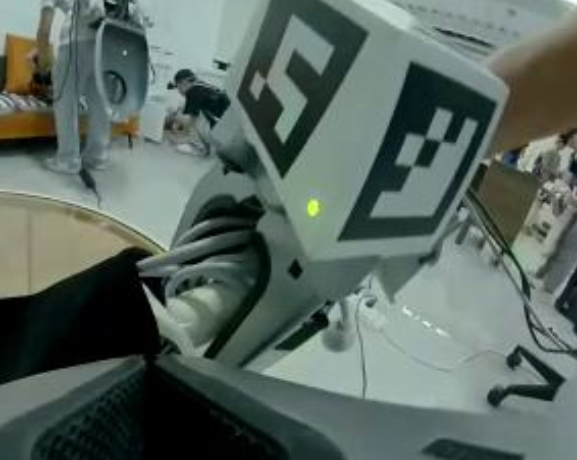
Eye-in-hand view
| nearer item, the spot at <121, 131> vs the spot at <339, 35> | spot at <339, 35> |
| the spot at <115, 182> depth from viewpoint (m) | 1.6 |
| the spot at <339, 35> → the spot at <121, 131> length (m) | 2.4 |
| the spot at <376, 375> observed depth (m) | 1.1 |
